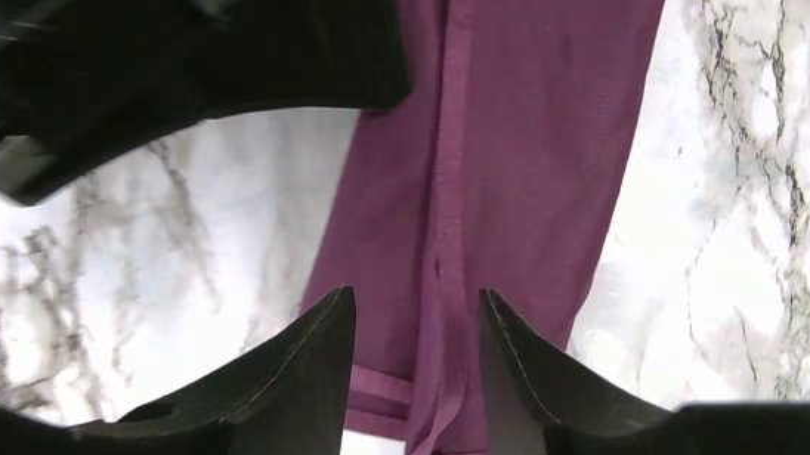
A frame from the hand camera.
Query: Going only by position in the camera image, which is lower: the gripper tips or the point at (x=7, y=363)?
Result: the point at (x=7, y=363)
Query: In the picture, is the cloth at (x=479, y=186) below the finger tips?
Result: no
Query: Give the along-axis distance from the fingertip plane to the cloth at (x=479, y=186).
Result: approximately 2.3 inches
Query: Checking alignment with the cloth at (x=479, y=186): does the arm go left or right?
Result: right
